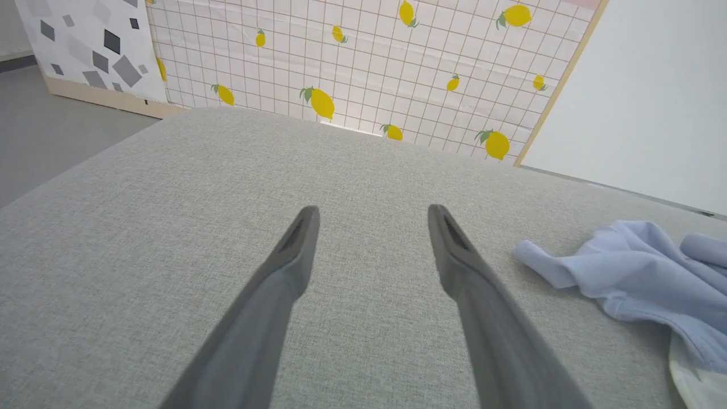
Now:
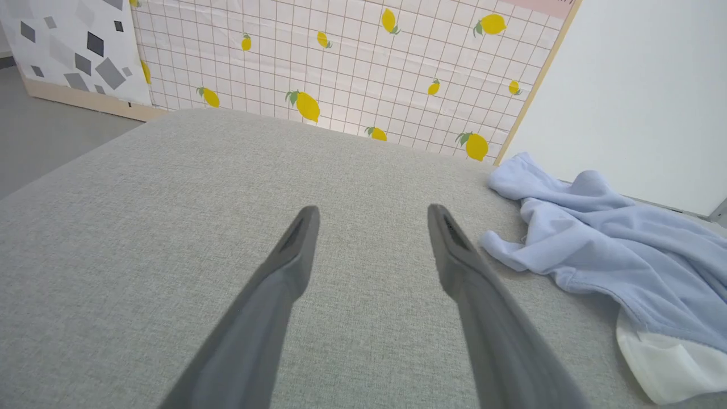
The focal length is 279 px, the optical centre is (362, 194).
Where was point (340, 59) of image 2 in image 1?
[356, 54]
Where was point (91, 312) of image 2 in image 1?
[86, 337]
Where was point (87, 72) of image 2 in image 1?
[105, 70]
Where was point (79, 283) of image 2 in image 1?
[75, 304]
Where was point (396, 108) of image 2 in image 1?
[413, 105]
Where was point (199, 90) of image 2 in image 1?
[213, 87]
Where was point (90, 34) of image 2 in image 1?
[106, 32]
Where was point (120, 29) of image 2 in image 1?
[136, 27]
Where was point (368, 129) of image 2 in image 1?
[383, 127]
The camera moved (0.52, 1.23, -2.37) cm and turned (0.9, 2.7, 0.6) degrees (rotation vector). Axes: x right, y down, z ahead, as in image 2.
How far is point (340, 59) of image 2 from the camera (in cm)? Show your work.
In image 1: (356, 54)
Lens distortion: small
With the camera's turn undone = (356, 54) rotated by (-0.9, -2.7, -0.6) degrees = (341, 59)
Parallax in x = 341 - 340 = 1 px, too small to triangulate
Estimated depth ≈ 84.4 cm
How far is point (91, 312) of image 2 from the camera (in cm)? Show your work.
In image 1: (86, 337)
Lens distortion: too large to triangulate
Estimated depth ≈ 16.4 cm
